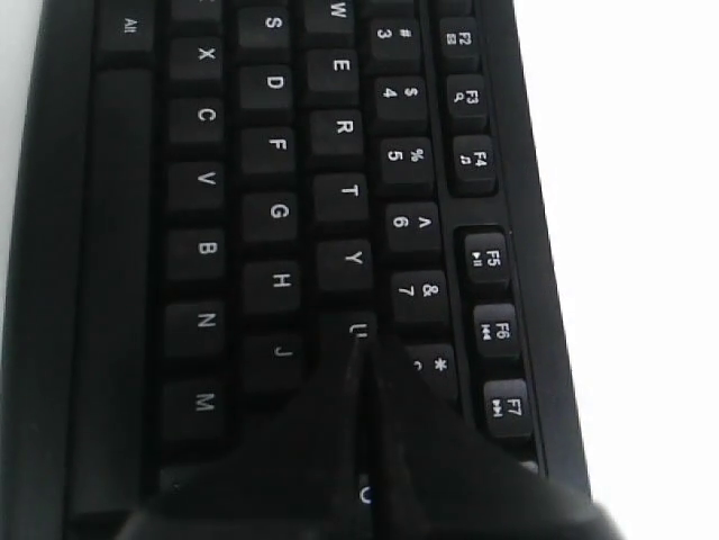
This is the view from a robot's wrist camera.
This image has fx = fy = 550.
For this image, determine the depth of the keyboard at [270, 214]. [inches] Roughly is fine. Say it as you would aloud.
Six inches

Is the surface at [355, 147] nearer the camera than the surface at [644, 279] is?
Yes

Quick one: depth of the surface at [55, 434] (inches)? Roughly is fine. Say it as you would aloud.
Five inches

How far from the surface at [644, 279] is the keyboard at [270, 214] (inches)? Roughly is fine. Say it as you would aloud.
Five inches

